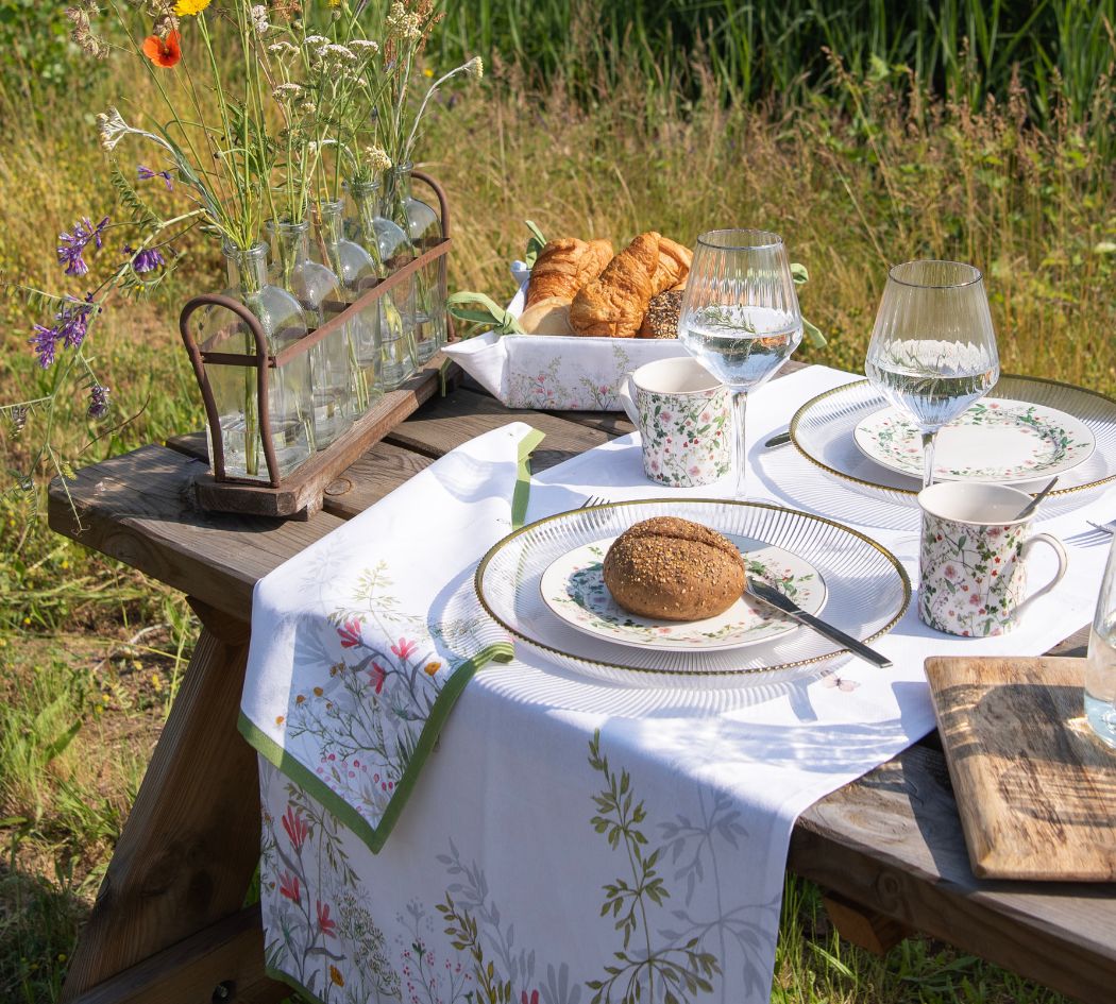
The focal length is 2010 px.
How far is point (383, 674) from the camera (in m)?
1.471
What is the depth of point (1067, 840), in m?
1.232
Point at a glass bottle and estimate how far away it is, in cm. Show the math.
Location: (244, 377)
Edges: (247, 250), (267, 480)
Size in the image = √((267 - 247)² + (480 - 250)²) = 231 px
Actual size ≈ 19.9 cm
Distance from the camera = focal length · actual size / size in the image = 2010 · 19.9 / 231 = 173.2 cm
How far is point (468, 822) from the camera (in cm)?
146.7
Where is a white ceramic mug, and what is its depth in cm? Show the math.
Location: (977, 558)
Edges: (976, 483), (978, 637)
Size in the image = √((978 - 976)² + (637 - 483)²) = 154 px
Actual size ≈ 11.0 cm
Distance from the camera = focal length · actual size / size in the image = 2010 · 11.0 / 154 = 143.6 cm
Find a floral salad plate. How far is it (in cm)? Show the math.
Location: (709, 633)
Edges: (543, 600), (825, 600)
Size in the image = 825 - 543 = 282 px
Actual size ≈ 20.3 cm
Distance from the camera = focal length · actual size / size in the image = 2010 · 20.3 / 282 = 144.7 cm
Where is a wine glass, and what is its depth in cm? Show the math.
Location: (741, 315)
Edges: (739, 230), (741, 497)
Size in the image = √((741 - 739)² + (497 - 230)²) = 267 px
Actual size ≈ 21.4 cm
Distance from the camera = focal length · actual size / size in the image = 2010 · 21.4 / 267 = 161.1 cm
